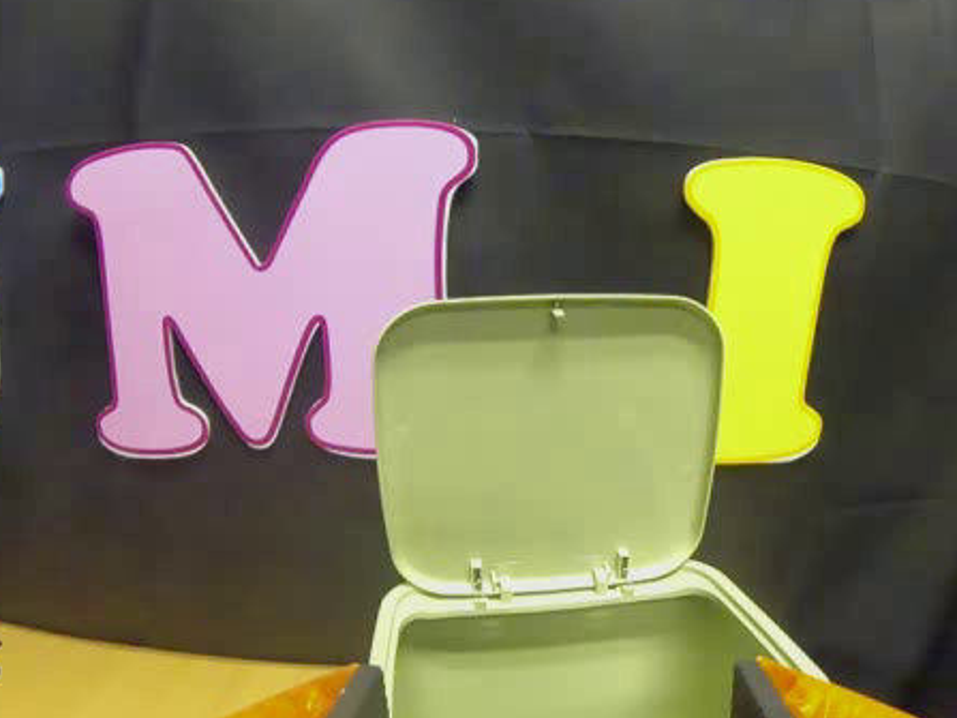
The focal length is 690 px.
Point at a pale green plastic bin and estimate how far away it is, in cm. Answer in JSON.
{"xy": [564, 637], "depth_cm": 41.0}
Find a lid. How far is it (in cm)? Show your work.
Position in the image: (544, 401)
Endpoints: (377, 445), (714, 445)
Span in pixels = 714 - 377 = 337 px
Physical span ~ 18.2 cm
Distance = focal length * physical span / span in pixels = 690 * 18.2 / 337 = 37.3 cm
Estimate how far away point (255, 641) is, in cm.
66.7
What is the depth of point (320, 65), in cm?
46.0
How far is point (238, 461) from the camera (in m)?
0.558
